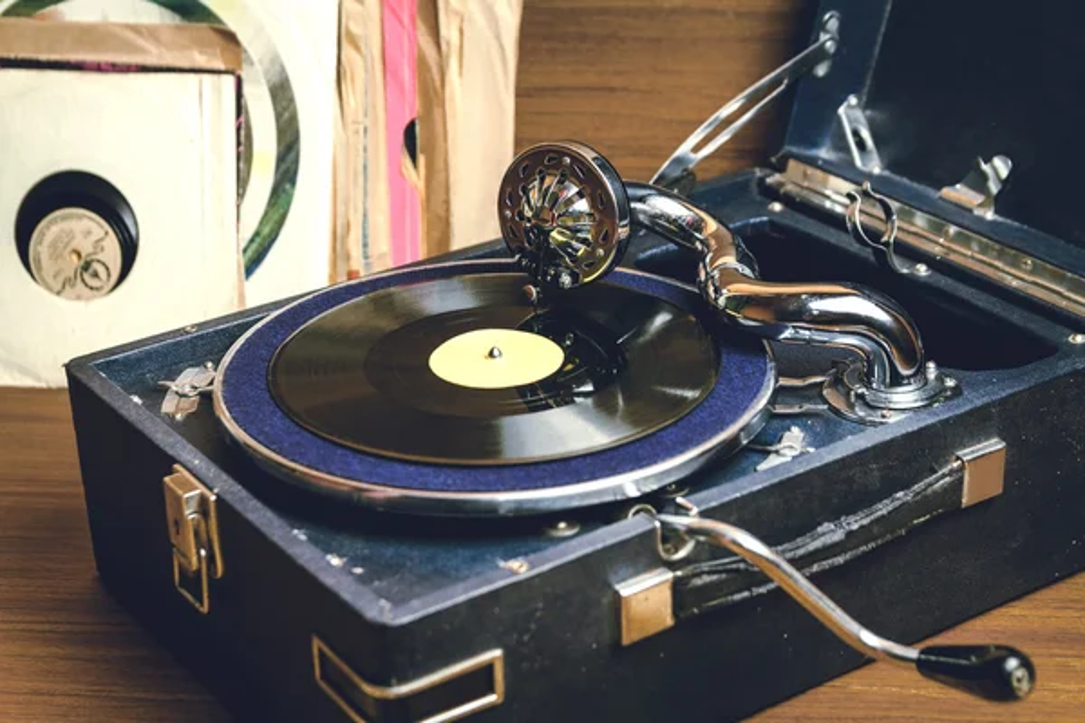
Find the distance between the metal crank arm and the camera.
The depth is 95.5 centimetres.
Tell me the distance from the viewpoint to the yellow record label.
111.8 centimetres or so.
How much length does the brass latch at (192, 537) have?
Approximately 6.5 centimetres.
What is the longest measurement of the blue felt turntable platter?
Best guess, 23.6 centimetres.
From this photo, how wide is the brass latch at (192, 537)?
That'd be about 2.1 centimetres.
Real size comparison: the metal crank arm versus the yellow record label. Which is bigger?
my pick is the metal crank arm
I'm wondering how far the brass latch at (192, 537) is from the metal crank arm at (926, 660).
Best guess: 31.9 centimetres.
